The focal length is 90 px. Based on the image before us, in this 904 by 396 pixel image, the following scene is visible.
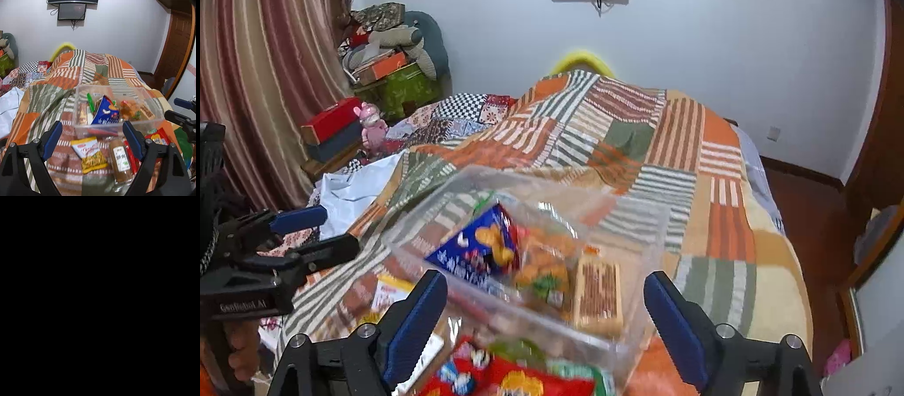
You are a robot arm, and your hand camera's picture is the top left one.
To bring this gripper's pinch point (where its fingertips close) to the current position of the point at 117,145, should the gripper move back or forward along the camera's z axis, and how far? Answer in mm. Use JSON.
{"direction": "forward", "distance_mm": 63}

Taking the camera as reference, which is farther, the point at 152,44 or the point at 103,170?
the point at 152,44

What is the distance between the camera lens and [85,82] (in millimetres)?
519

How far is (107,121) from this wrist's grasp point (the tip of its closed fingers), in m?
0.103

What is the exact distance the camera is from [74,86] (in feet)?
1.224

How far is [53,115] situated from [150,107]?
32.6 cm

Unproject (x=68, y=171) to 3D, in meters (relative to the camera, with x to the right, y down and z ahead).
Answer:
(-0.062, 0.164, 0.150)

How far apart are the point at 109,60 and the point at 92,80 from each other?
0.302 meters

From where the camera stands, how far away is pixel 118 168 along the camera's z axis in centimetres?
14.8

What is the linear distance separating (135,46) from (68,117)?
190.4 centimetres

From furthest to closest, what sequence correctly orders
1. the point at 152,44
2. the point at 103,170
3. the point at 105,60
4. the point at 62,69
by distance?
1. the point at 152,44
2. the point at 105,60
3. the point at 62,69
4. the point at 103,170

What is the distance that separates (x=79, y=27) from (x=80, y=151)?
1.541m

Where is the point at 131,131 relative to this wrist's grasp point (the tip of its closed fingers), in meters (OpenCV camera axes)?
(0.043, 0.002, -0.040)

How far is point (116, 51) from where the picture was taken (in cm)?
157.9

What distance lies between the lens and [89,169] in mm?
148

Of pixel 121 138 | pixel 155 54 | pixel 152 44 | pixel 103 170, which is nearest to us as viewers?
pixel 103 170

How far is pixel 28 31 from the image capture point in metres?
0.847

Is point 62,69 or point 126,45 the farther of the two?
point 126,45

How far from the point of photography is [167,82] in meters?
1.442

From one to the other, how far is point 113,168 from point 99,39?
1.638 meters

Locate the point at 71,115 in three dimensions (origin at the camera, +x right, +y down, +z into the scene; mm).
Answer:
(-83, 56, 282)

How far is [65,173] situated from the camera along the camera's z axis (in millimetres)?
144

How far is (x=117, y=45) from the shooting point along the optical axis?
1.484m

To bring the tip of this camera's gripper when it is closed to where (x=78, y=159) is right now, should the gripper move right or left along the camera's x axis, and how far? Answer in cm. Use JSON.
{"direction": "left", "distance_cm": 3.7}

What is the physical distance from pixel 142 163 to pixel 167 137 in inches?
7.99

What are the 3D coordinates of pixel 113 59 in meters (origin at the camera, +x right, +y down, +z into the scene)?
(0.134, -0.336, 0.753)

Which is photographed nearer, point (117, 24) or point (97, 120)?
point (97, 120)
